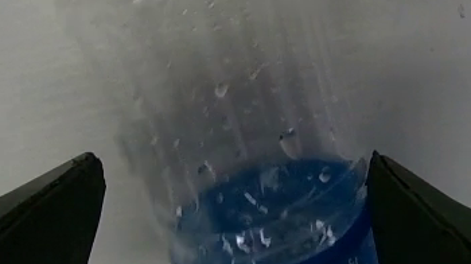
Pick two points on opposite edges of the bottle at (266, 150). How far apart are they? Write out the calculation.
True size ~ 7.6 cm
Opposite edges: (142, 182), (350, 130)
Size in the image = sqrt((350 - 142)**2 + (182 - 130)**2) = 214 px
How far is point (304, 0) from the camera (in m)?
0.17
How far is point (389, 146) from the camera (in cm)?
18.6
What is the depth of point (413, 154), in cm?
18.7
